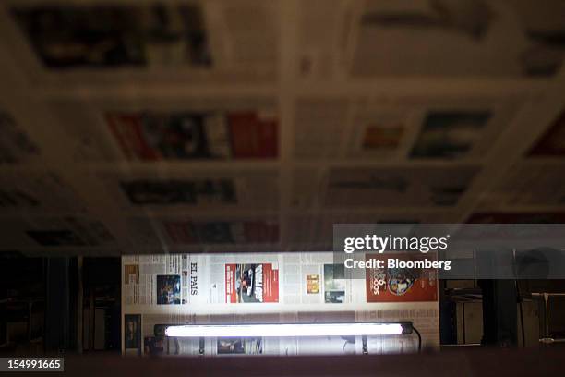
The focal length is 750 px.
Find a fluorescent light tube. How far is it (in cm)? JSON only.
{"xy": [289, 330], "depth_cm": 366.7}
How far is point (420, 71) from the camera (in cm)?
300.4
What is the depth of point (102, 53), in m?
2.895
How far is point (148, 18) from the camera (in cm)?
282.4
